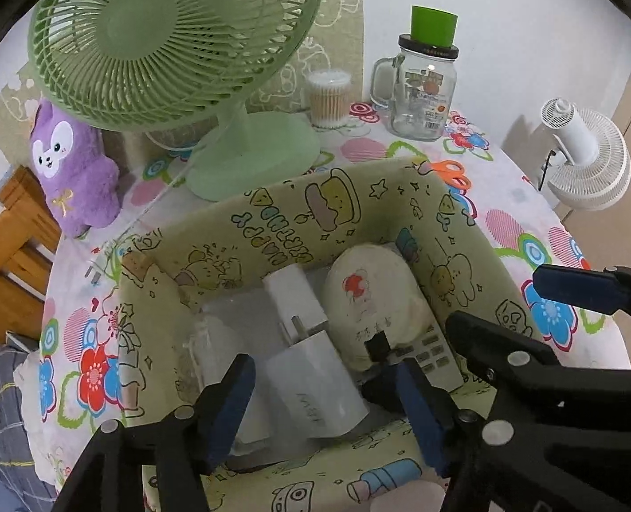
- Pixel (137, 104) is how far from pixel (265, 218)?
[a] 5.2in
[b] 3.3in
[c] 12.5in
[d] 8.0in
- [a]
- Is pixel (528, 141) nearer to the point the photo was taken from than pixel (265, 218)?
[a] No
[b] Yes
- [a]
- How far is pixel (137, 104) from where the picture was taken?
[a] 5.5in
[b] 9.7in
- [a]
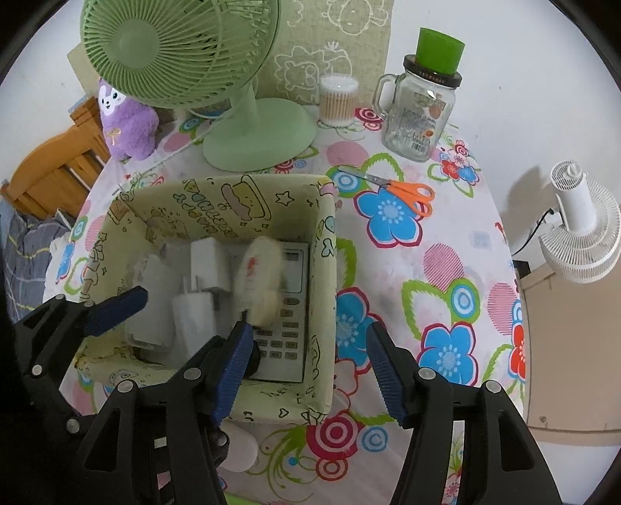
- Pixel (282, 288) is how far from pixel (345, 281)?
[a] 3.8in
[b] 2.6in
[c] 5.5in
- [b]
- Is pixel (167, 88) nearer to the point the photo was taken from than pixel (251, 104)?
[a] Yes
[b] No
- [a]
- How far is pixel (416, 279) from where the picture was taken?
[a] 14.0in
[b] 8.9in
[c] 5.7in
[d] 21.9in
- [b]
